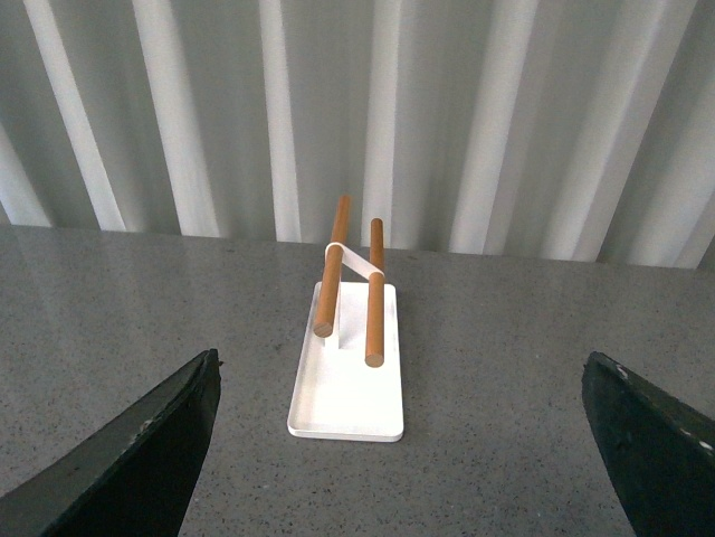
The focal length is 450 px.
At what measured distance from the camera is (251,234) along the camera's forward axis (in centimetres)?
77.8

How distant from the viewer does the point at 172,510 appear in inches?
3.16

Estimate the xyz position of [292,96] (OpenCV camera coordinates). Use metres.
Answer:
(-0.086, -0.235, 0.587)

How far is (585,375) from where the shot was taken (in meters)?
0.100

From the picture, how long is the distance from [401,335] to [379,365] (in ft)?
0.598

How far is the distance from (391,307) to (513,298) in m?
0.176

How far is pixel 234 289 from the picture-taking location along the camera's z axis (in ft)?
2.010

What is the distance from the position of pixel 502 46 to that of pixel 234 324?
477 millimetres

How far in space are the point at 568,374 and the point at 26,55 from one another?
0.820 metres

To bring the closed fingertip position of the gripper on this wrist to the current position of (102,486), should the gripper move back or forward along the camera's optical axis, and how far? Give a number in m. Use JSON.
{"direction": "back", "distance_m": 0.041}

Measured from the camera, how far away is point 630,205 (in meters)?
0.708

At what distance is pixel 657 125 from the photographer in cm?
62.9

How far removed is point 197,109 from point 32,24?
0.685 feet

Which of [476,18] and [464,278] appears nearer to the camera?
[476,18]

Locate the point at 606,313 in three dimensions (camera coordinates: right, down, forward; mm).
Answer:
(334, 52, 594)

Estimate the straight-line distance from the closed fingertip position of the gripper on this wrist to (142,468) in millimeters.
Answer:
54

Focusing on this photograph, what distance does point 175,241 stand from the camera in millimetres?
726

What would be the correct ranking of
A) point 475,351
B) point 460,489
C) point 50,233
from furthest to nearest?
point 50,233
point 475,351
point 460,489

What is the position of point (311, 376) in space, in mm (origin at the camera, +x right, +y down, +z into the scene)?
(-49, 107, 472)

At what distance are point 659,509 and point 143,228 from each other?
2.651 feet

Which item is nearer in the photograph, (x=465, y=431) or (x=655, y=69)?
(x=465, y=431)

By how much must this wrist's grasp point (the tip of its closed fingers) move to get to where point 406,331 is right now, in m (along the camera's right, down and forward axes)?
(0.051, 0.048, 0.445)

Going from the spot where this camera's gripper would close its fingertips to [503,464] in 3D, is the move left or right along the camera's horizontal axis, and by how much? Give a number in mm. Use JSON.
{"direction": "right", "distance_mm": 120}

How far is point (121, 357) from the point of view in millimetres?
491

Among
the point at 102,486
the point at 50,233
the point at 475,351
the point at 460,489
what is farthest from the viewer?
the point at 50,233

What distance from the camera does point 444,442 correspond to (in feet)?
1.342

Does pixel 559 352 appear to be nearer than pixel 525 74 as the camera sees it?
Yes
